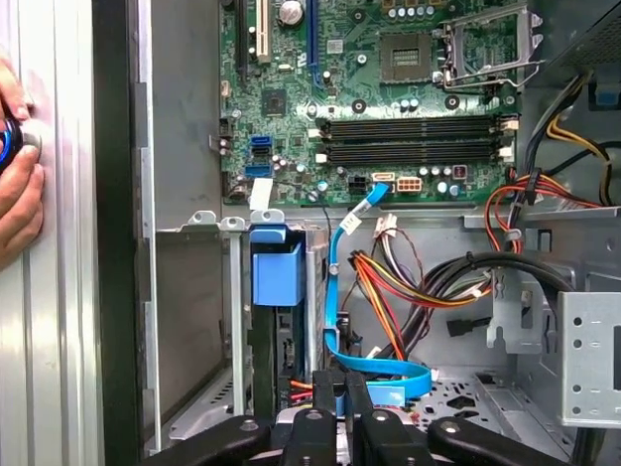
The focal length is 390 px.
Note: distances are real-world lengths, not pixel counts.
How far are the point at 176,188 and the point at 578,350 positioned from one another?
0.25 metres

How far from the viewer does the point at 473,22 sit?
315 millimetres

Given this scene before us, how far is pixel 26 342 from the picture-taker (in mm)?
399

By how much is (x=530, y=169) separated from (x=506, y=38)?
10.8 cm

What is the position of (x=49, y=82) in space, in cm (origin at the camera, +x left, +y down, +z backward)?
(26.2, -15.0, -39.2)

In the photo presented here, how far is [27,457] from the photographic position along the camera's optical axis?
401mm

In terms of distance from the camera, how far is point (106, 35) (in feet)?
0.62

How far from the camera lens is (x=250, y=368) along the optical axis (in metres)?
0.21

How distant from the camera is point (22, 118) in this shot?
1.267 ft

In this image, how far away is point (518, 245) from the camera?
294 mm

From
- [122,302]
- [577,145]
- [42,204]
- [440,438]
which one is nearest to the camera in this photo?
[440,438]

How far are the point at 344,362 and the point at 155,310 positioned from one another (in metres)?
0.12

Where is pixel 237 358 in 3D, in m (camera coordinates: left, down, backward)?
(0.038, 0.066, -0.205)

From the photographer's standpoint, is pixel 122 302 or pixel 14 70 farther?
pixel 14 70

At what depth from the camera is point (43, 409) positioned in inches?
15.68

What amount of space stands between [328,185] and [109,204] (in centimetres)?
18.5

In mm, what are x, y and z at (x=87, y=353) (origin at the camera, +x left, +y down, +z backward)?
(225, 121, -392)

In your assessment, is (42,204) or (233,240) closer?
(233,240)

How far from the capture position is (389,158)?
32.4 centimetres

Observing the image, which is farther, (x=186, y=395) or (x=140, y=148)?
(x=186, y=395)

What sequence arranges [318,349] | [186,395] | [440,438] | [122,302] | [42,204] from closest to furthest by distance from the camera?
[440,438]
[122,302]
[318,349]
[186,395]
[42,204]

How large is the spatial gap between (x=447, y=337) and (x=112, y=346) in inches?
10.43

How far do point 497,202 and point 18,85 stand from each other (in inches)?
17.86
